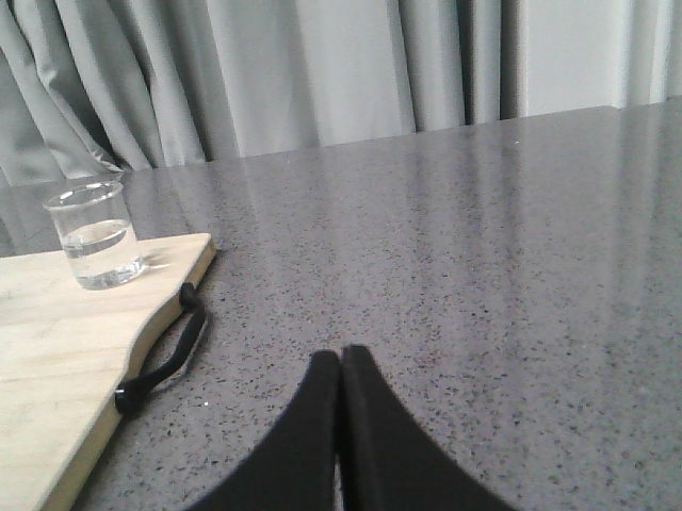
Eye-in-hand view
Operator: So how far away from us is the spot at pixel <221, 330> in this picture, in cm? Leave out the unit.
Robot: 31.3
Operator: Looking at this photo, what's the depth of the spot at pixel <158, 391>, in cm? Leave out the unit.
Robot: 26.7
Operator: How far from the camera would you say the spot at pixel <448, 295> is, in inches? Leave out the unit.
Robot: 12.3
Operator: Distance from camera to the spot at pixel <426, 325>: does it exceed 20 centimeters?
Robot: yes
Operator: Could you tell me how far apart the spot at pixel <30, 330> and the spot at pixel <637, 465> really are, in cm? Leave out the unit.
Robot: 31.6
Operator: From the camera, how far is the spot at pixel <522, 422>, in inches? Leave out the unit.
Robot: 8.4
